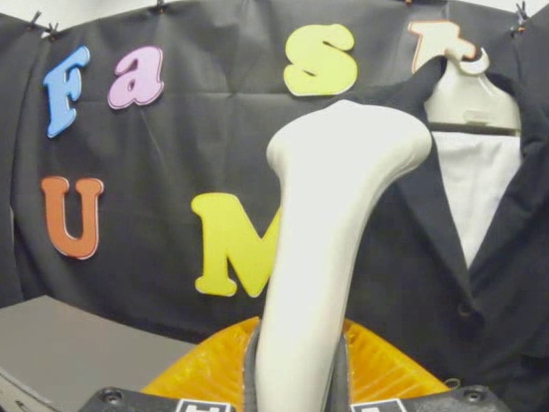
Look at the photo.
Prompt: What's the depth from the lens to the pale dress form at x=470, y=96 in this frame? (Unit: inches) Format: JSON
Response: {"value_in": 13.4}

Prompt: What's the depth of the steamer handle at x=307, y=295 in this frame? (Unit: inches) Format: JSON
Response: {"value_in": 4.7}

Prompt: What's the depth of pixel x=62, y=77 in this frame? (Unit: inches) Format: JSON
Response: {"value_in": 34.9}

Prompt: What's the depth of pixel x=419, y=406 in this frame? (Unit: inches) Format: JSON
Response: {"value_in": 2.4}

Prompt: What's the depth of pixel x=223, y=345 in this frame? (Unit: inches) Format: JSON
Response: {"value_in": 4.5}

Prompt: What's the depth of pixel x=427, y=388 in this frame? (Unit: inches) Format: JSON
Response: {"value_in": 3.0}

